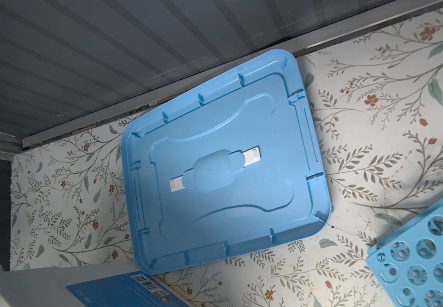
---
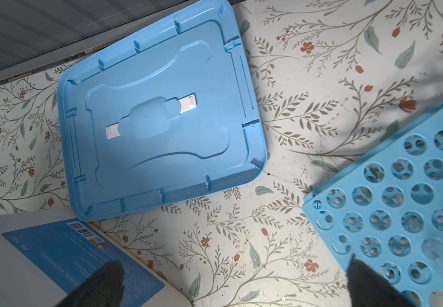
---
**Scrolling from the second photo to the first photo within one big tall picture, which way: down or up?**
Up

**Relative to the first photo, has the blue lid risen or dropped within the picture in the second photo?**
Risen

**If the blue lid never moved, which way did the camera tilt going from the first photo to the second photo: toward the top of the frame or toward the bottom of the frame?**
Toward the bottom of the frame

